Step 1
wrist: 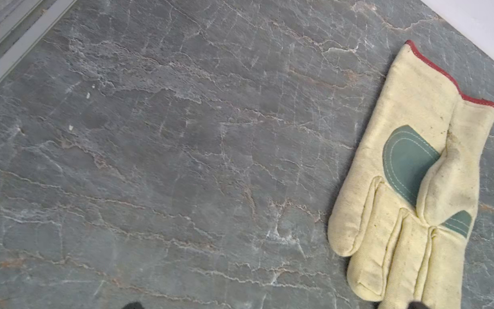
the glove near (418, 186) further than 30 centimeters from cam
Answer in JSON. {"estimate": false}
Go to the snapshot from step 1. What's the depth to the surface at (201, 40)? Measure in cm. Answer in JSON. {"estimate_cm": 23.3}
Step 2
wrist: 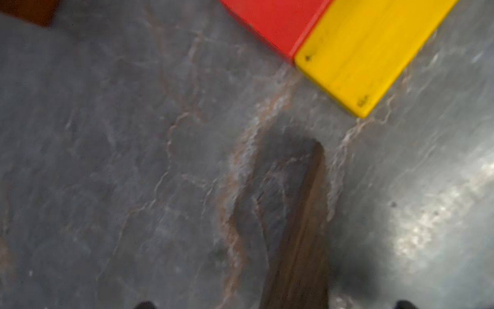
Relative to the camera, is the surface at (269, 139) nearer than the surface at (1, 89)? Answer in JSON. {"estimate": true}
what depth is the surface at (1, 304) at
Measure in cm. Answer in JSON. {"estimate_cm": 14.1}
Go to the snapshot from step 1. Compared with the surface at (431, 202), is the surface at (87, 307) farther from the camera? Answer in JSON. {"estimate": false}
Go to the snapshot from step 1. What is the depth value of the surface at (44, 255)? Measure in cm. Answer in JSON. {"estimate_cm": 17.1}
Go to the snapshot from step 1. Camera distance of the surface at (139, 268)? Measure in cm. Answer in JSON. {"estimate_cm": 18.0}
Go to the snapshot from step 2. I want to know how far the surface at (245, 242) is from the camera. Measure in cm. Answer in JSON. {"estimate_cm": 11.0}
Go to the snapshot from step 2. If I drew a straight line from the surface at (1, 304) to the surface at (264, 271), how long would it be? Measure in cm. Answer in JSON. {"estimate_cm": 13.4}
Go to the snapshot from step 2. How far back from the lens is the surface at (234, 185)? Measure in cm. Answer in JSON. {"estimate_cm": 10.8}
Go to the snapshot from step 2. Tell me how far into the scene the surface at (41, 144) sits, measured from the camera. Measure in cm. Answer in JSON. {"estimate_cm": 12.4}
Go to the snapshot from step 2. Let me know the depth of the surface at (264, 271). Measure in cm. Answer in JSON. {"estimate_cm": 11.0}
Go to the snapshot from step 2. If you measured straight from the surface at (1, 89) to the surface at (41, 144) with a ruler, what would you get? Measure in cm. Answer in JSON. {"estimate_cm": 2.7}
